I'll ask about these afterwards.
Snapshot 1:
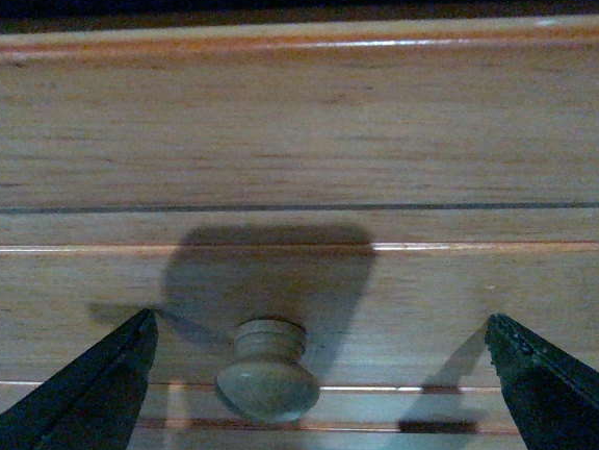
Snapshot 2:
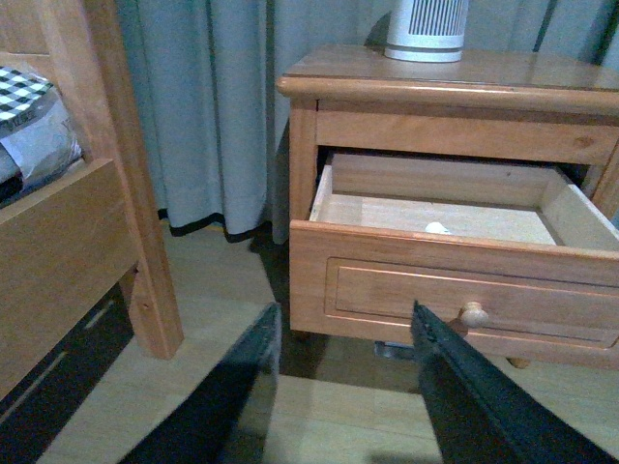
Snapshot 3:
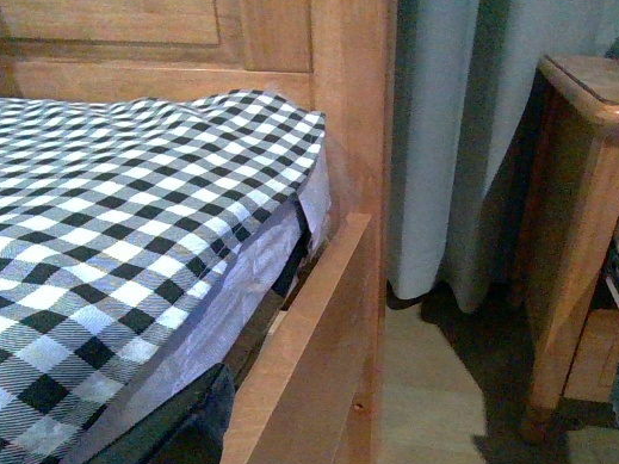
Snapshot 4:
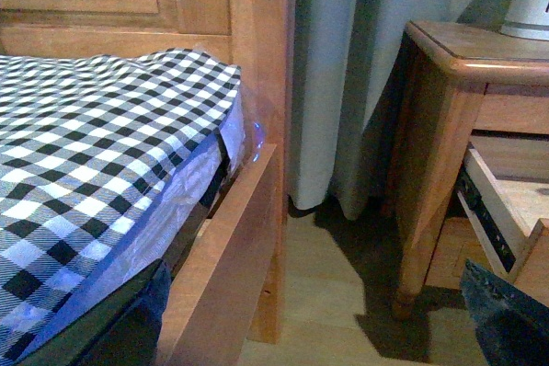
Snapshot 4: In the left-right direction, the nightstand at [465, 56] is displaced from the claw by 214 millimeters to the right.
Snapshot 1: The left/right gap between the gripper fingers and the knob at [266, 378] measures 13 millimeters to the left.
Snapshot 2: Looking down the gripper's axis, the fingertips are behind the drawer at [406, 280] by 230 millimeters.
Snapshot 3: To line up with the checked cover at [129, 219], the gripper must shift left.
